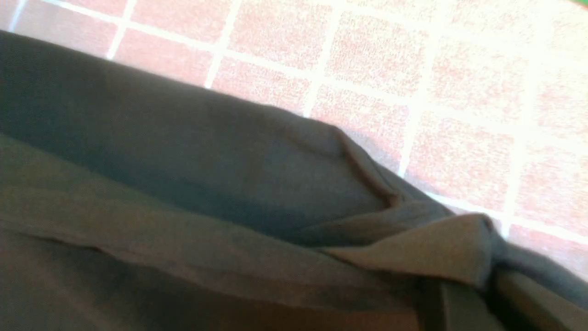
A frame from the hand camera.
1. Checking: how far is the spot at (190, 191) from my camera right now?
a) 16.2 cm
b) 30.9 cm
c) 59.1 cm
a)
2. What's the range from the camera to the spot at (188, 16)?
a) 18.6 cm
b) 11.6 cm
c) 7.2 cm
d) 29.8 cm
a)
3. What's the camera depth reading for the spot at (356, 85)?
a) 17.9 cm
b) 112.2 cm
c) 60.8 cm
d) 33.0 cm
a)
4. Tell me the distance from the viewpoint to the spot at (282, 14).
a) 32.3 cm
b) 97.0 cm
c) 18.6 cm
d) 56.0 cm
c)
5. Camera distance of the spot at (531, 243)?
a) 7.8 cm
b) 16.7 cm
b)
6. Can you tell how far the spot at (395, 32) is from the camera?
a) 7.8 cm
b) 12.0 cm
c) 18.4 cm
c)
